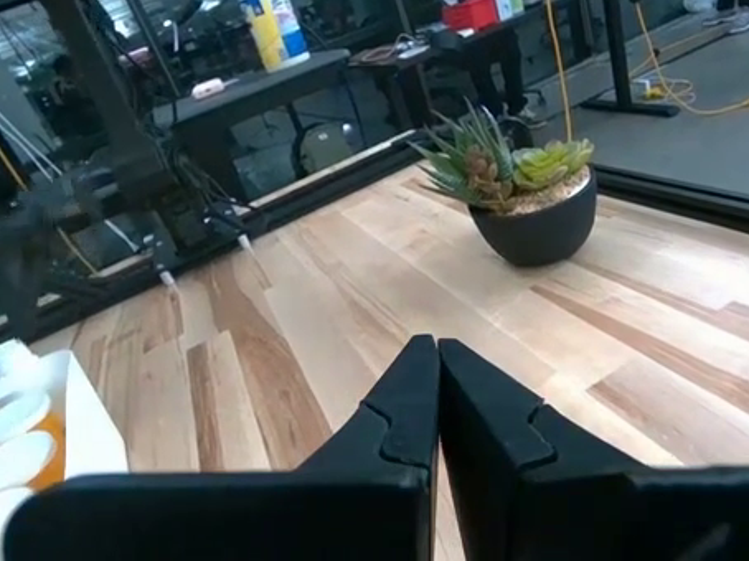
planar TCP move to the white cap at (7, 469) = Left by 22.3 centimetres, then down by 15.2 centimetres
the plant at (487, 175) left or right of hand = Right
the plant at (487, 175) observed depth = 40.4 centimetres
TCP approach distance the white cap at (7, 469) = 13.7 centimetres
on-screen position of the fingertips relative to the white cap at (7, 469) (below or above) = Above
